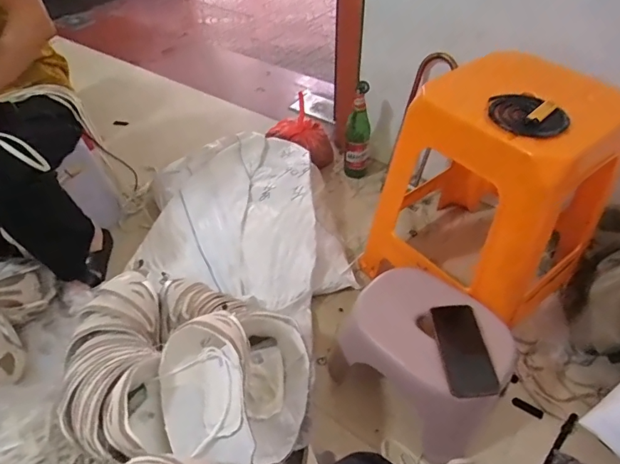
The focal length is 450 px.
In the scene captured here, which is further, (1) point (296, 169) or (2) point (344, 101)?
(2) point (344, 101)

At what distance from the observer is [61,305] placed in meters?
1.032

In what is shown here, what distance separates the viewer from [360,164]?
133.0 centimetres

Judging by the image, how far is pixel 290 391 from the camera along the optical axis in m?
0.728

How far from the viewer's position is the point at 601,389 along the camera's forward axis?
0.899 m

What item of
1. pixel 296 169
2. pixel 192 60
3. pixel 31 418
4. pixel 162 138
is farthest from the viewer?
pixel 192 60

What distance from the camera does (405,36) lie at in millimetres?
1121

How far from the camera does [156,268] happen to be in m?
1.051

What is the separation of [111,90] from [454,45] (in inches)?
50.01

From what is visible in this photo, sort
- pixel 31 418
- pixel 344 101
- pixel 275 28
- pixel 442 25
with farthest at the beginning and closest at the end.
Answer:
1. pixel 275 28
2. pixel 344 101
3. pixel 442 25
4. pixel 31 418

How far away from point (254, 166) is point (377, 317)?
25.50 inches

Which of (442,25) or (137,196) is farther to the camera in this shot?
(137,196)

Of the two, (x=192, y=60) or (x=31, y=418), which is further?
(x=192, y=60)

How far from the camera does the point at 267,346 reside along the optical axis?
31.60 inches

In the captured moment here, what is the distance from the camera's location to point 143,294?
32.62 inches

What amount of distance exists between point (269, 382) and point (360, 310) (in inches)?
7.78

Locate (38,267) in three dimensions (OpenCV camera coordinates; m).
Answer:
(-0.623, 0.082, 1.023)

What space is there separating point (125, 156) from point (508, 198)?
128.7 centimetres

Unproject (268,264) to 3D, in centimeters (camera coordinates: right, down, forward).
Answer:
(-9.7, 7.5, 103.6)

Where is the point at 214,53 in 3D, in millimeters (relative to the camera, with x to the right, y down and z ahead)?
(-458, -852, 2131)

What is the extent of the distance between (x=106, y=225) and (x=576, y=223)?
1.209 metres

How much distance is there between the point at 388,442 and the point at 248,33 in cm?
212.3

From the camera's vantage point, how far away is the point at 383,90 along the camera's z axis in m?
1.253
